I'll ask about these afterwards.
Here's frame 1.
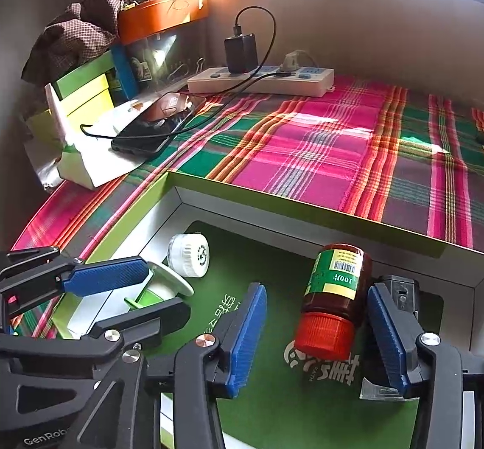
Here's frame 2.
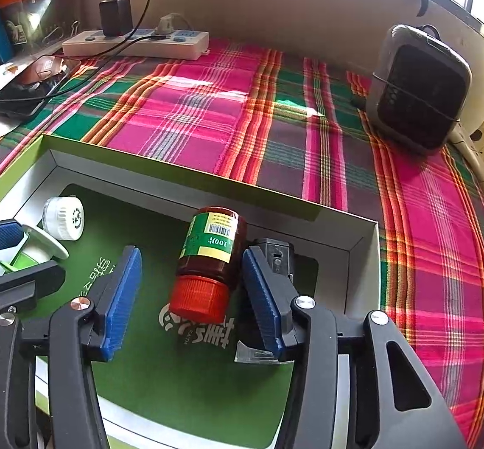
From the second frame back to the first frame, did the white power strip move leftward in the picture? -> no
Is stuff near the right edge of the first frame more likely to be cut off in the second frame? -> no
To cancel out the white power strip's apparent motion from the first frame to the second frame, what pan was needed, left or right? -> left
